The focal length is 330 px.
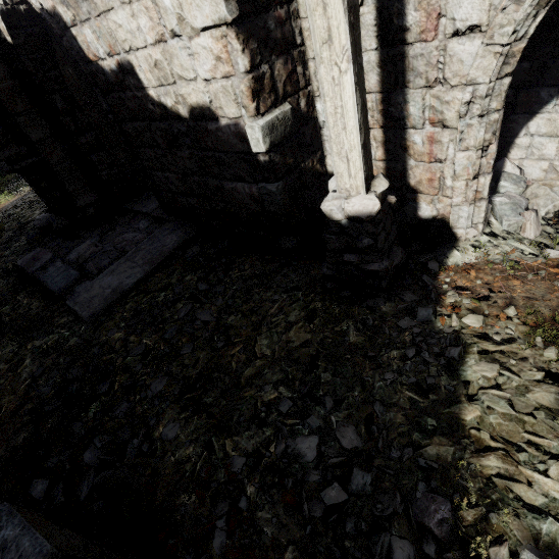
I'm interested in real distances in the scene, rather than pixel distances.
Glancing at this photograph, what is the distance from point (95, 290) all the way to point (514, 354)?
5521mm

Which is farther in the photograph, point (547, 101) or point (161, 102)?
point (547, 101)

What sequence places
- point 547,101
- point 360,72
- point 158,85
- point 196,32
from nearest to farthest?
1. point 360,72
2. point 196,32
3. point 158,85
4. point 547,101

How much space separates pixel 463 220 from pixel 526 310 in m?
1.39

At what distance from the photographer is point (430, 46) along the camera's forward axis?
9.90 feet

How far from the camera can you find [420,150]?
3.76 meters

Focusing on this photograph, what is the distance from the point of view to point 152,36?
3.50 meters

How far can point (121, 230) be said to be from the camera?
665cm

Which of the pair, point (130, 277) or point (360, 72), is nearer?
point (360, 72)

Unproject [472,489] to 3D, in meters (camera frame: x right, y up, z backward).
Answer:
(1.20, -1.30, -2.09)

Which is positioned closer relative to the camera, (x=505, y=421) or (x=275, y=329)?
(x=505, y=421)

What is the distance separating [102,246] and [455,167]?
6105mm

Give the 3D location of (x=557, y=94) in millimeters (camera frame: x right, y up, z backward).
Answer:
(4446, 2966, -5067)

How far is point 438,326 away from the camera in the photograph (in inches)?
123

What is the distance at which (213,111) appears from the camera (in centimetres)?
373

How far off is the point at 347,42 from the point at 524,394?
9.40 ft

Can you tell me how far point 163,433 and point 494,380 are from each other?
2835mm

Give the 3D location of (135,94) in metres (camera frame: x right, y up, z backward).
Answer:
(-1.99, 2.56, -4.40)

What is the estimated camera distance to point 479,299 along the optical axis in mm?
3379

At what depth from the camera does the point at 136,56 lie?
3876 mm

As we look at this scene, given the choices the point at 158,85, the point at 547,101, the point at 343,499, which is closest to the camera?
the point at 343,499

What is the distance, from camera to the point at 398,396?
2.66 metres

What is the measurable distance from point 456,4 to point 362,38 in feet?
2.96
